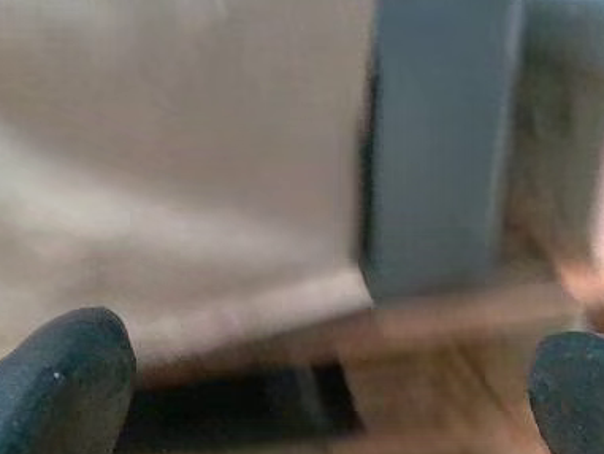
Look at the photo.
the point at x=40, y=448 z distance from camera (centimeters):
6.3
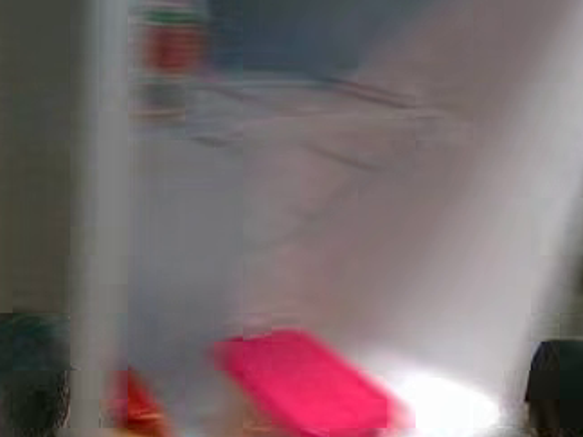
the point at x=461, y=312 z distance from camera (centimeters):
51.3
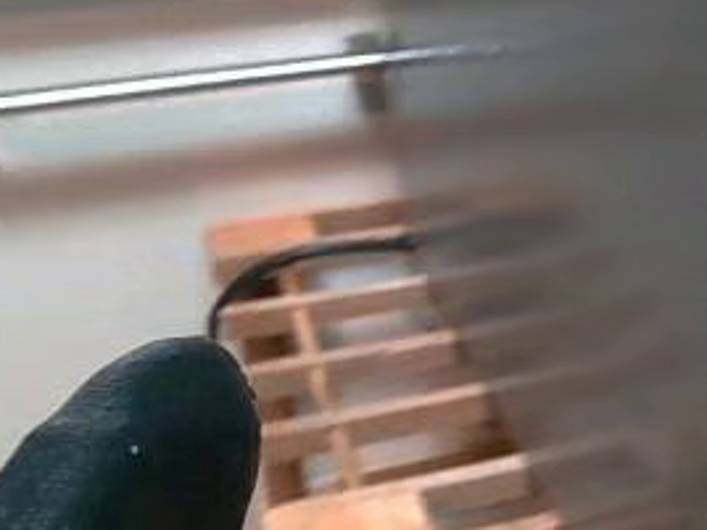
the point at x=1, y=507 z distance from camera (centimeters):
7.1
